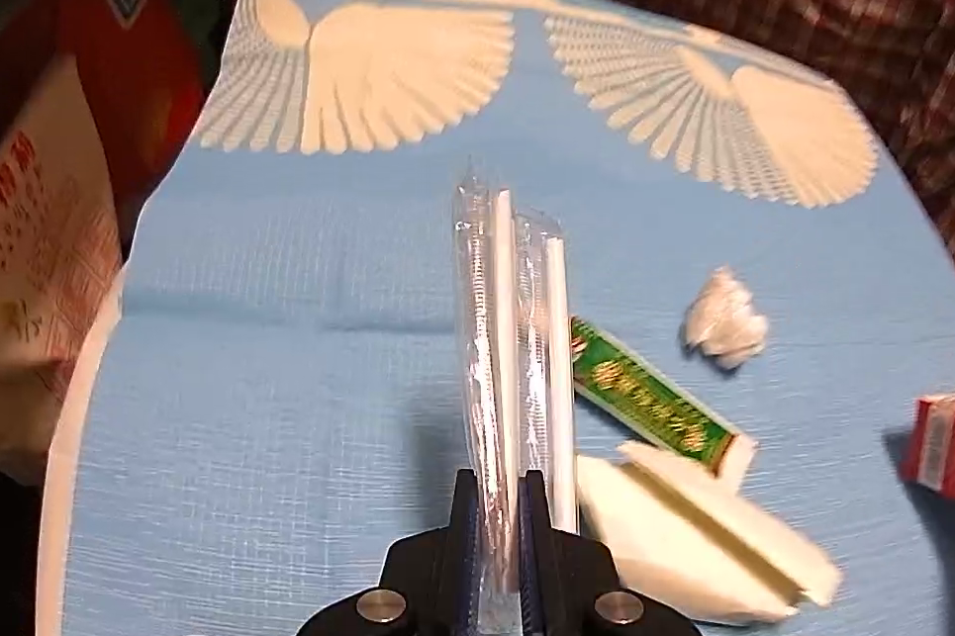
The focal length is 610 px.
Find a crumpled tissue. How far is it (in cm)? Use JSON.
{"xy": [724, 311], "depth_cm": 23.7}
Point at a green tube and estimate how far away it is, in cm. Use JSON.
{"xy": [650, 405], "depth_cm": 23.4}
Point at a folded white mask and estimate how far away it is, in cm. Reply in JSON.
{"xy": [700, 533], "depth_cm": 17.8}
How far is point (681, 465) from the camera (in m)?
0.190
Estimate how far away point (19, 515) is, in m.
0.309
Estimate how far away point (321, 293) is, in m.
0.236
